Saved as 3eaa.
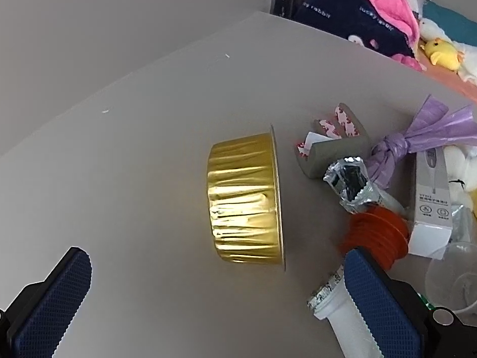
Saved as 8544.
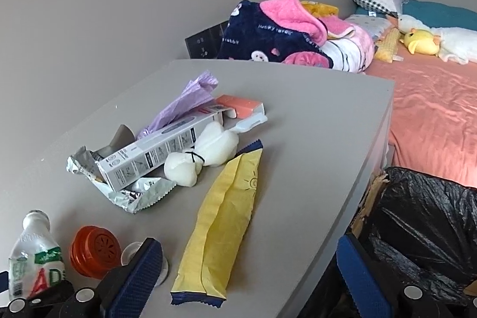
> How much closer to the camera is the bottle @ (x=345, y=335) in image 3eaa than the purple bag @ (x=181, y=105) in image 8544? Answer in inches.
4.6 inches
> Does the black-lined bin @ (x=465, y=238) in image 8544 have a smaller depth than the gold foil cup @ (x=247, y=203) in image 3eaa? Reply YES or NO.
NO
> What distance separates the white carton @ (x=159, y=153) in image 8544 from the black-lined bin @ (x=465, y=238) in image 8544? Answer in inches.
16.7 inches
